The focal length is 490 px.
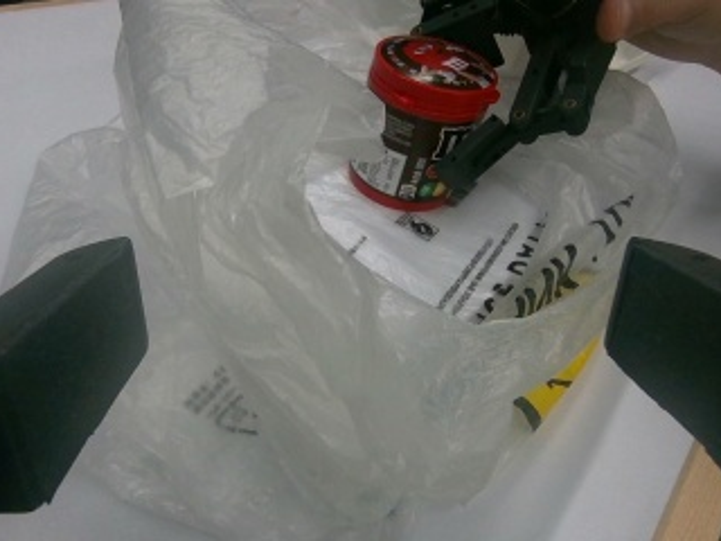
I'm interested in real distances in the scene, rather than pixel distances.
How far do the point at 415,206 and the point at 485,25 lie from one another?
104mm

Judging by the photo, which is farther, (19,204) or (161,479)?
(19,204)

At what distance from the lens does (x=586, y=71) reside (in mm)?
242

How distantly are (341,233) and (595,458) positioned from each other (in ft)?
0.50

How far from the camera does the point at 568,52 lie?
248 millimetres

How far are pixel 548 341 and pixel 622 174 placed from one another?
8.08 inches

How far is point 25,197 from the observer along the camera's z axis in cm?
23.4

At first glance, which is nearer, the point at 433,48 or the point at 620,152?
the point at 433,48

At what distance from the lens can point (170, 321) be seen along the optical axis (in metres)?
0.20

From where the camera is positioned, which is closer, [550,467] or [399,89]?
[550,467]

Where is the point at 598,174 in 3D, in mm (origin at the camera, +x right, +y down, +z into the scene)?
(146, -59, 306)

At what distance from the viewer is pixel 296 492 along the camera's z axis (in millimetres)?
166

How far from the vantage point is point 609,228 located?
0.25 metres

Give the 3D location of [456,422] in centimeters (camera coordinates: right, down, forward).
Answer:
(2.3, 3.7, 12.1)

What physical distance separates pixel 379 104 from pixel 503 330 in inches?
6.29

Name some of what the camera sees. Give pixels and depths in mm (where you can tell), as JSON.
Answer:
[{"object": "bag", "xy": [260, 280]}, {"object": "tub", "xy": [429, 107], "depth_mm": 237}]

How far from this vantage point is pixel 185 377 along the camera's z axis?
18.9 centimetres

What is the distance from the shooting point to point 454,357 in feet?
0.43
